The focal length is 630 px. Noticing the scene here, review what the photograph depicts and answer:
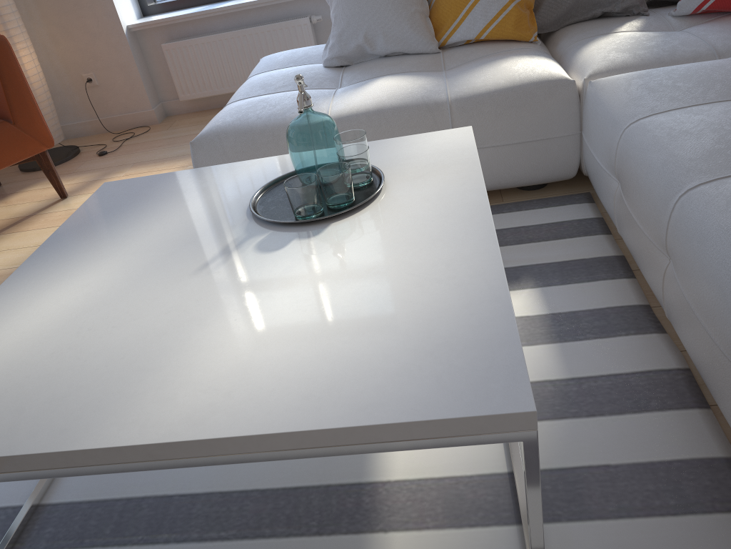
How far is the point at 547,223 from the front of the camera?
2.07 meters

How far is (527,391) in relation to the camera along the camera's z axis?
836 millimetres

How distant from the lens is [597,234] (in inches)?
77.2

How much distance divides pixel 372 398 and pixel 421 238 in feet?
1.47

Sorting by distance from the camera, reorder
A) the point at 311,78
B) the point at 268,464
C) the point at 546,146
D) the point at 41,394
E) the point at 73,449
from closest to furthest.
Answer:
1. the point at 73,449
2. the point at 41,394
3. the point at 268,464
4. the point at 546,146
5. the point at 311,78

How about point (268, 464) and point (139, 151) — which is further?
point (139, 151)

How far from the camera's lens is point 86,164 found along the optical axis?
3638 millimetres

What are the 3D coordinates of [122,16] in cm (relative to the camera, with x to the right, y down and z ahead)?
(-147, -156, 382)

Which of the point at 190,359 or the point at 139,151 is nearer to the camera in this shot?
the point at 190,359

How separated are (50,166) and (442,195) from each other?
8.05 ft

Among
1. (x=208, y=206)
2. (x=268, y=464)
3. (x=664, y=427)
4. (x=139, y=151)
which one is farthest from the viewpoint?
(x=139, y=151)

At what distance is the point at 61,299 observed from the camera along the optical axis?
1.30m

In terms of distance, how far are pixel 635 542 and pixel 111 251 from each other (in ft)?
4.01

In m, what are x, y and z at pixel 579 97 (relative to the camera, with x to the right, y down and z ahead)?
(0.69, -0.57, 2.06)

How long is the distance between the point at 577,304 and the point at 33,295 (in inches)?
51.5

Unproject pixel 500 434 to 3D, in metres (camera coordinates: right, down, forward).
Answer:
(0.18, 0.21, 0.83)

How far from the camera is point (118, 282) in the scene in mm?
1321

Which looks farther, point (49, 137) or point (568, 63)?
point (49, 137)

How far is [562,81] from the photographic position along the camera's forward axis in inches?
80.3

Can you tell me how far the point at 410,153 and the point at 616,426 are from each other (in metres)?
0.81

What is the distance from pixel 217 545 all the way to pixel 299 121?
93cm

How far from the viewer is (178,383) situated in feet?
3.25

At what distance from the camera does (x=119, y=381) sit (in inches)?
40.3
